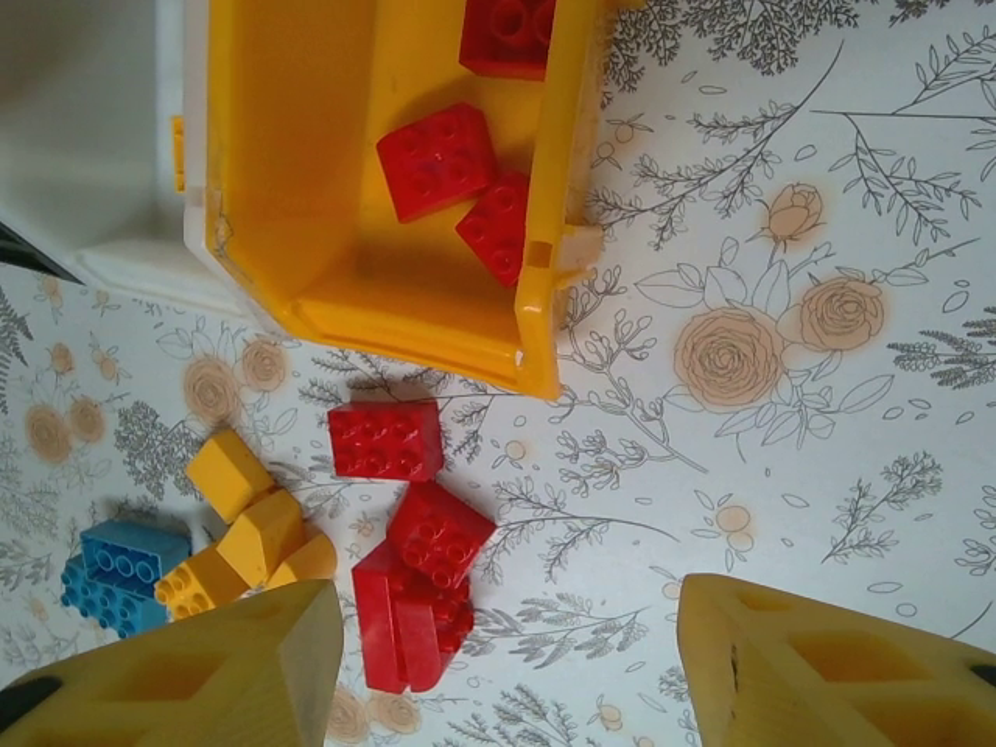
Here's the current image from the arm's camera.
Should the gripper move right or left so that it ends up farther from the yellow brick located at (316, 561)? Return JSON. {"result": "right"}
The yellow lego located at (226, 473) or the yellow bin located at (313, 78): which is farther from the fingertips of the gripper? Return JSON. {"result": "yellow lego"}
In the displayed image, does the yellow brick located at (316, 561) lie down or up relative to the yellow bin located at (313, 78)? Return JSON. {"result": "down"}
